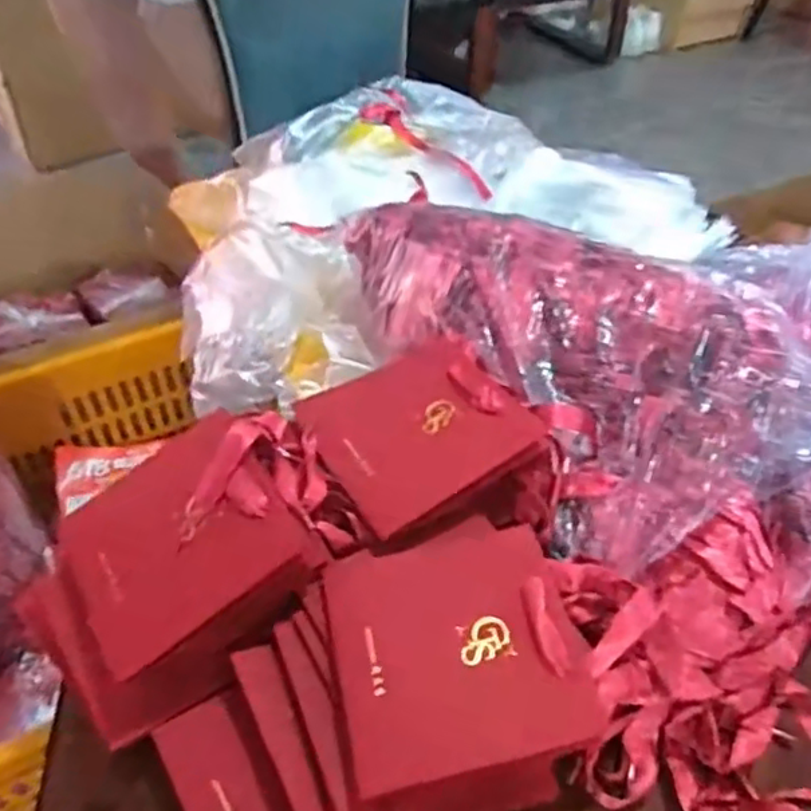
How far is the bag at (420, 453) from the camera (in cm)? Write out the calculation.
Endpoints: (365, 527), (537, 415)
Actual span ~ 14.8 cm
Span in pixels = sqrt((537 - 365)**2 + (527 - 415)**2) = 205 px
Focal length ~ 750 px
Depth = focal length * actual span / span in pixels = 750 * 14.8 / 205 = 54.1 cm
